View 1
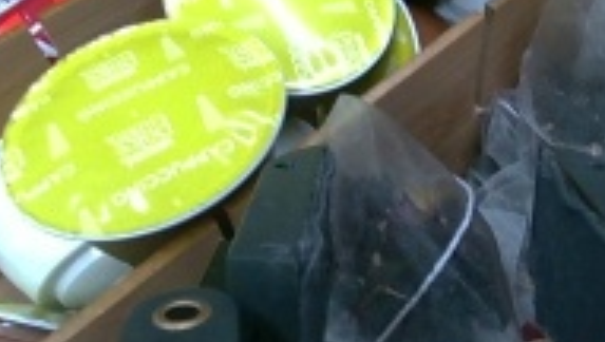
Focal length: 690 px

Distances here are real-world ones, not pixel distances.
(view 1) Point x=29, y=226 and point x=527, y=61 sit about 110 millimetres from each other.
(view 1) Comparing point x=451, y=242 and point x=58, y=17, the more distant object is point x=58, y=17.
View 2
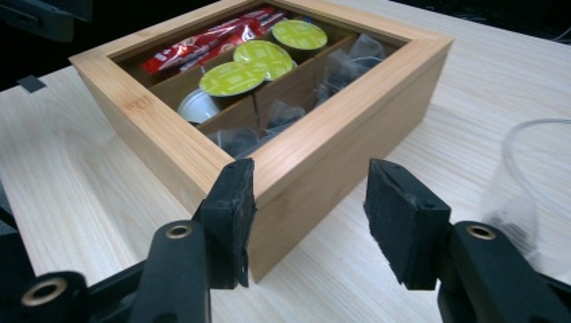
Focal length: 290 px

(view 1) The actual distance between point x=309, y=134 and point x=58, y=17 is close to 63 millimetres.
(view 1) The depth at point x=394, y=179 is 111 millimetres.
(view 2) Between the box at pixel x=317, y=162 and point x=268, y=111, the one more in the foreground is the box at pixel x=317, y=162.
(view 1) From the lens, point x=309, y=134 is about 142 millimetres away.
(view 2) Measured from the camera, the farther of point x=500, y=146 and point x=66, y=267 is point x=500, y=146.
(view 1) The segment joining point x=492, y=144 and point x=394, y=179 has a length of 52 millimetres.
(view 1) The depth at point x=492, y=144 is 154 millimetres.
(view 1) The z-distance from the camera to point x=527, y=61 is 140 millimetres.
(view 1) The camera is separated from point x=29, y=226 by 151 millimetres.
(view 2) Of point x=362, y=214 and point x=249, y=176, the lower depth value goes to point x=249, y=176.
